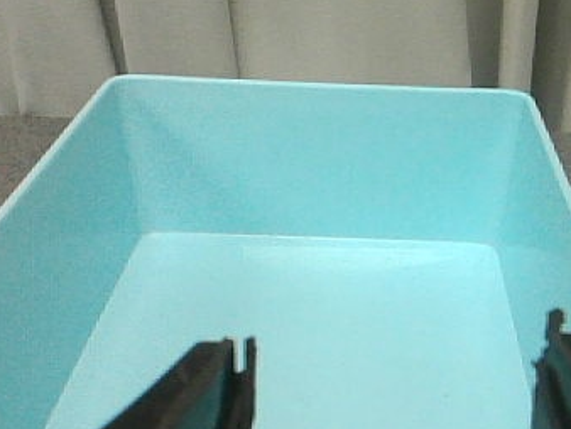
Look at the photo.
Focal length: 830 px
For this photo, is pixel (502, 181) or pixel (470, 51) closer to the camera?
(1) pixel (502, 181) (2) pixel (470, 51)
1
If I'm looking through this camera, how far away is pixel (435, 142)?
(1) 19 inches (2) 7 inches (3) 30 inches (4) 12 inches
1
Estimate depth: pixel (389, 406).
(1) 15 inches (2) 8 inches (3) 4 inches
1
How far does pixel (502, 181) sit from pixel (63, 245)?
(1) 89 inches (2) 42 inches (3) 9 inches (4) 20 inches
3
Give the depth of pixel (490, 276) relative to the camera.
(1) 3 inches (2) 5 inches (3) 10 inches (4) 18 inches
4
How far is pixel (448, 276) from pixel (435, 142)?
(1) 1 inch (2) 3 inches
2
